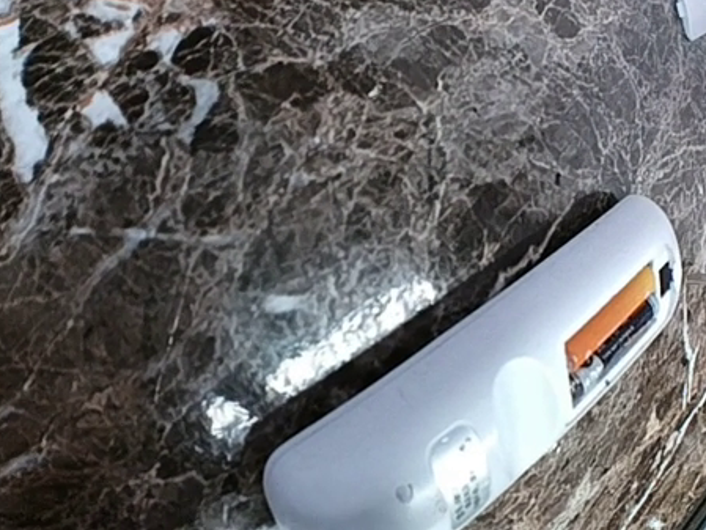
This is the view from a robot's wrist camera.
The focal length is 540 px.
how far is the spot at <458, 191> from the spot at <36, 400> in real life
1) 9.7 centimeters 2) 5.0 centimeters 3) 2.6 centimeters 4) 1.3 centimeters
1
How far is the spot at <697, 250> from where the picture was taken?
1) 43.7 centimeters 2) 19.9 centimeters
2
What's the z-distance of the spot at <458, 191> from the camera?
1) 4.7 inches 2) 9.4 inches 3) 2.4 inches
1
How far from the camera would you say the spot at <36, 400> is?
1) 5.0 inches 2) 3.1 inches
2
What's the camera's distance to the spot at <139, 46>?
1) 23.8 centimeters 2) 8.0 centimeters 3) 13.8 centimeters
2
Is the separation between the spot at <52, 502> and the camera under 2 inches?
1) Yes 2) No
2
